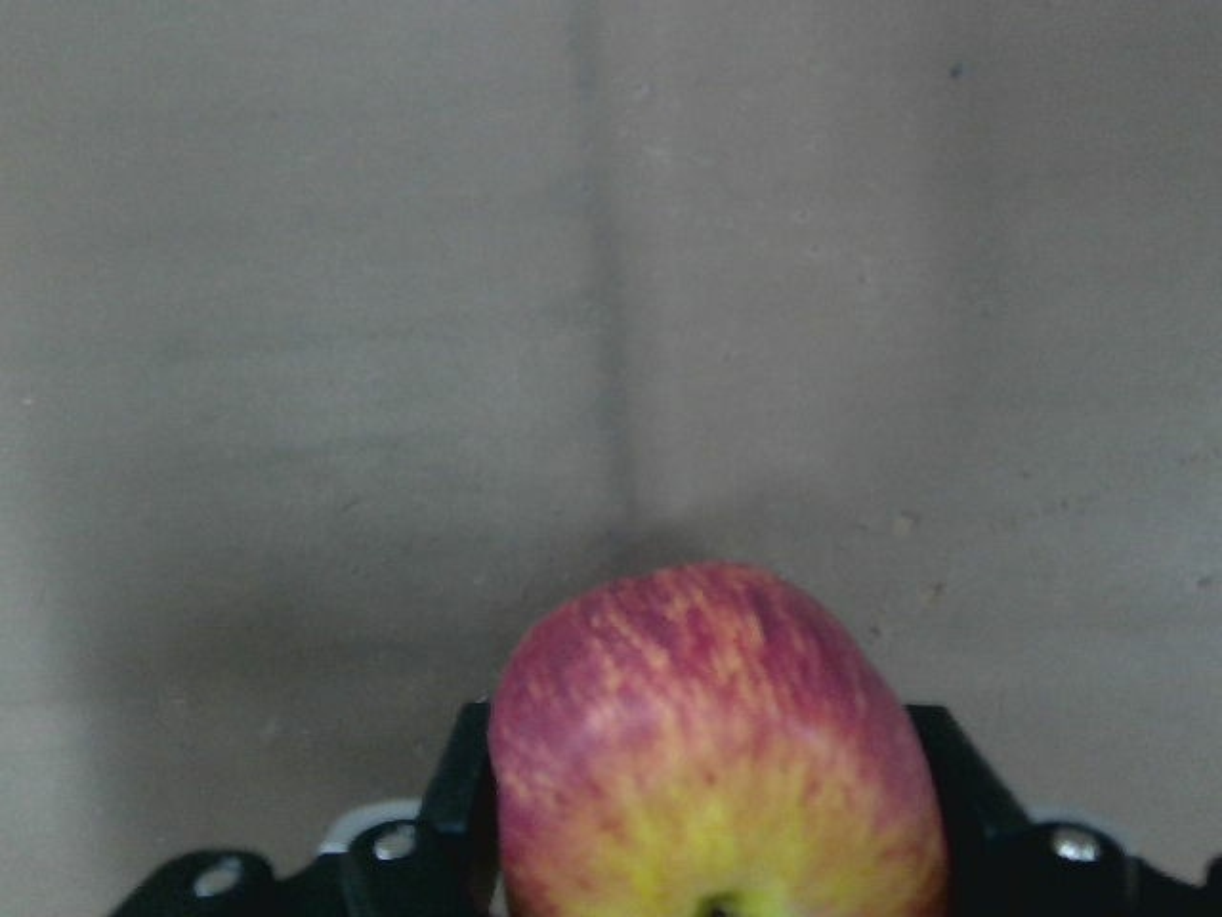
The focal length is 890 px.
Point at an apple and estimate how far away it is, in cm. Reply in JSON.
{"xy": [707, 755], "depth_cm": 10.2}
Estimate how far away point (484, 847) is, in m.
0.111
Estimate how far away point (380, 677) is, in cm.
16.3
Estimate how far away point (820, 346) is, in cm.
15.3
